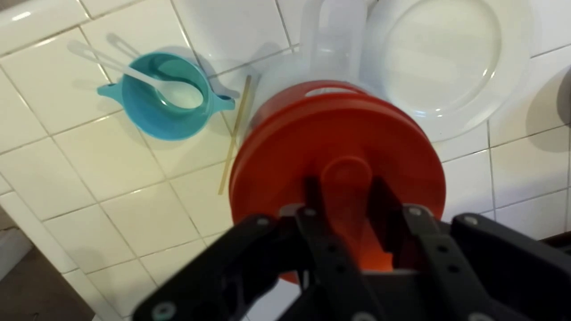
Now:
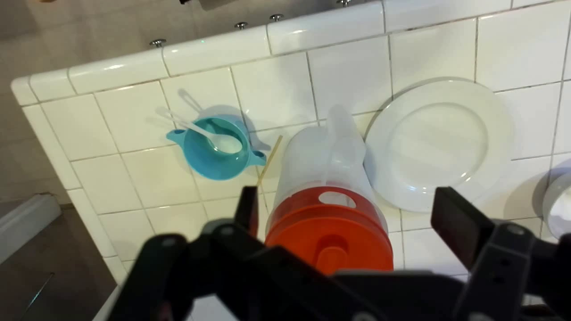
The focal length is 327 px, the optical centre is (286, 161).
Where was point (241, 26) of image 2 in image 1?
hidden
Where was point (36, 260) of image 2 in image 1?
[15, 303]
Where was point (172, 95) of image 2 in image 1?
[100, 43]
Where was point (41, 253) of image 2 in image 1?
[19, 295]
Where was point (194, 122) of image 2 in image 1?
[130, 64]
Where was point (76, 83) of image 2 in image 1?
out of view
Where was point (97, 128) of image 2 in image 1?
[13, 106]
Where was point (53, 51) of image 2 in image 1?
out of view
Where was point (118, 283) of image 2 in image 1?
[89, 303]
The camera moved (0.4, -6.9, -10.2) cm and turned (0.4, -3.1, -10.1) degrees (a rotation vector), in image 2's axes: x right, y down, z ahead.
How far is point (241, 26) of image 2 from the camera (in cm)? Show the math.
Same point in image 1: hidden, so can't triangulate
Depth: about 120.2 cm
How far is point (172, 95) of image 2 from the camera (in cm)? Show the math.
Same point in image 1: (100, 43)
Lens distortion: small
Corrected for the turn = (100, 43) rotated by (-0.4, 3.1, 10.1) degrees = (146, 20)
Shift in y = 20 - 95 = -75 px
Pixels from centre = 20 - 161 = -141 px
Depth = (focal length * move down - pixels from centre * move ahead) / shift = (327 * (-6.9) - (-141) * (-10.2)) / (-75) = (-2256.3 - 1438.2) / (-75) = -3694.5 / (-75) = 49.3 cm
